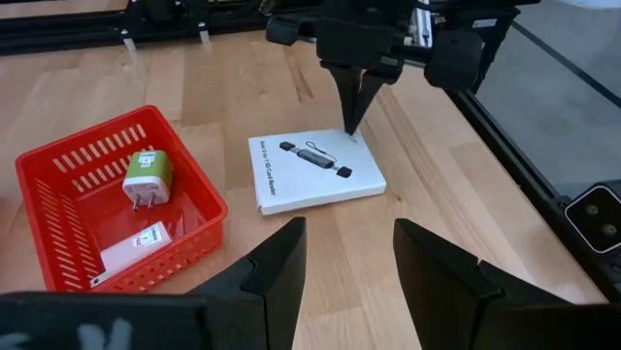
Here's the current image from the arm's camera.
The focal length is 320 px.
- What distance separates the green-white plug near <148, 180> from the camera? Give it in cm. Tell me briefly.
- Maybe 26.6 cm.
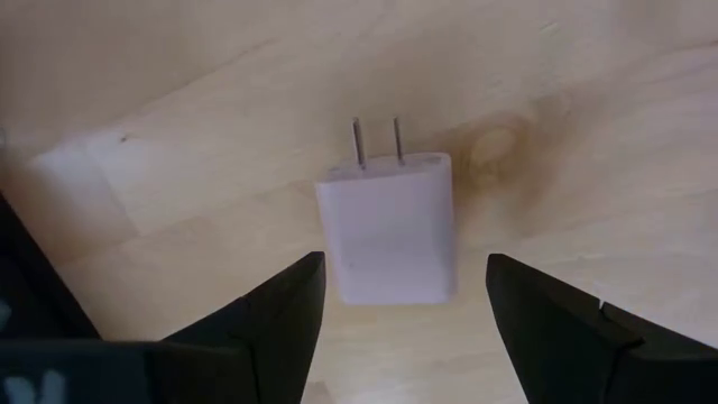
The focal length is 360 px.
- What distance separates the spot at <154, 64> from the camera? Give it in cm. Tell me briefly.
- Maybe 12.7 cm.
